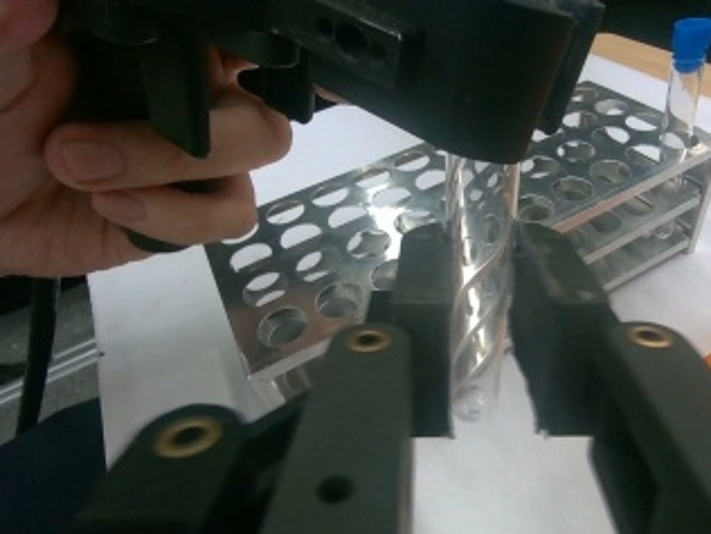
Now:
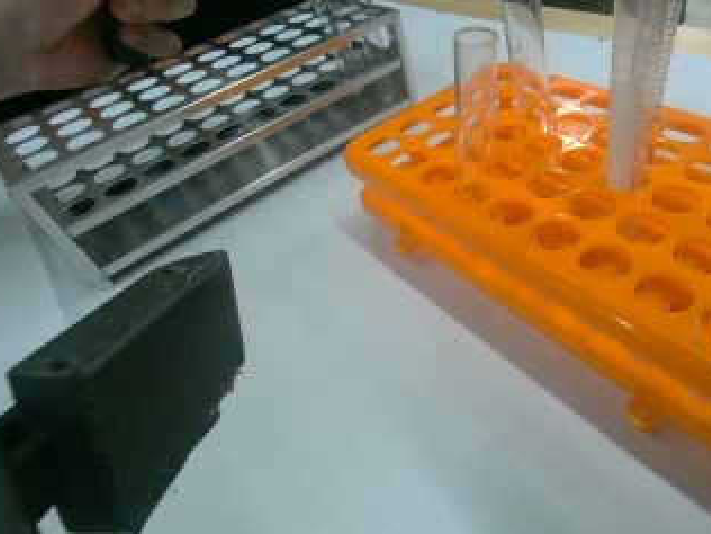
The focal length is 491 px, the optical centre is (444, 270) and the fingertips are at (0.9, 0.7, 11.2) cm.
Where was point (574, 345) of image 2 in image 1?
out of view
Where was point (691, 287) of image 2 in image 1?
out of view
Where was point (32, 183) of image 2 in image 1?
[278, 370]
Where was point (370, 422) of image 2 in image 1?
out of view
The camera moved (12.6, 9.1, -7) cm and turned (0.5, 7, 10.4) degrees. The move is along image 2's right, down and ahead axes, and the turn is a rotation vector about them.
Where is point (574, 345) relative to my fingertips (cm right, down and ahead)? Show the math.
Match in image 1: out of view, so can't triangulate
Estimated depth ~ 18.4 cm
Right of the camera = (x - centre x) * depth / focal length = (574 - 444) * 18.4 / 491 = 4.9 cm
Down from the camera = (y - centre y) * depth / focal length = (345 - 270) * 18.4 / 491 = 2.8 cm
From the fingertips = (right, down, depth) - fingertips = (4.9, 2.8, 18.4) - (0.9, 0.7, 11.2) = (4.0, 2.1, 7.2) cm
Between the fingers? no
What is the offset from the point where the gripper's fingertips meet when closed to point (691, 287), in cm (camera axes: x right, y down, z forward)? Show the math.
Match in image 1: out of view, so can't triangulate
Estimated depth ~ 15.7 cm
Right of the camera = (x - centre x) * depth / focal length = (691 - 444) * 15.7 / 491 = 7.9 cm
Down from the camera = (y - centre y) * depth / focal length = (287 - 270) * 15.7 / 491 = 0.5 cm
From the fingertips = (right, down, depth) - fingertips = (7.9, 0.5, 15.7) - (0.9, 0.7, 11.2) = (7.0, -0.2, 4.5) cm
Between the fingers? no
